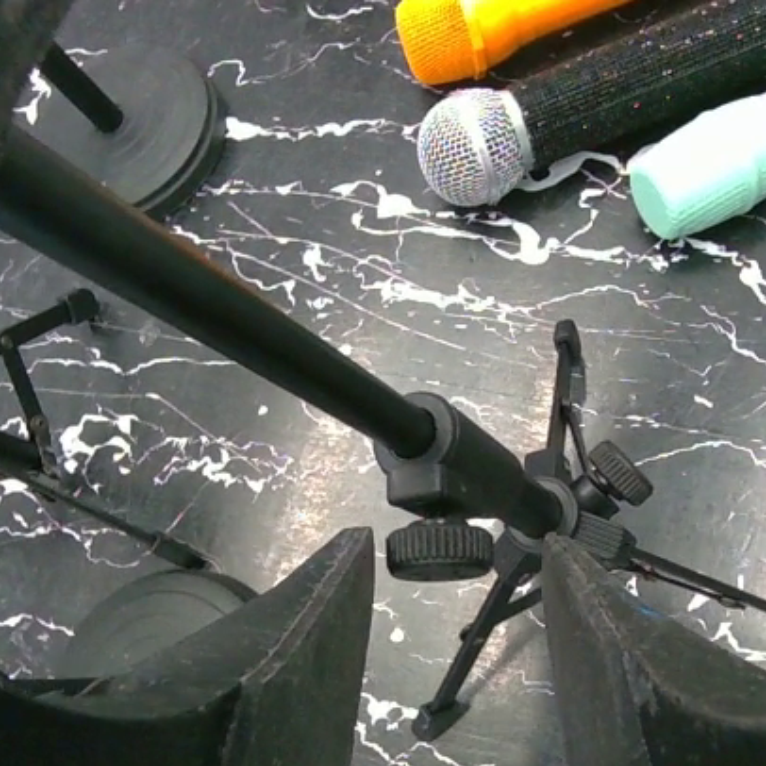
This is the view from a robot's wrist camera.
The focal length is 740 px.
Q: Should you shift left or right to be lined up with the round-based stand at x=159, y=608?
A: Left.
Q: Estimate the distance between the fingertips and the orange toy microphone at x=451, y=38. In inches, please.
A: About 11.7 in.
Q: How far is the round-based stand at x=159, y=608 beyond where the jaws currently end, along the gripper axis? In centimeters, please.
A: About 7.3 cm.
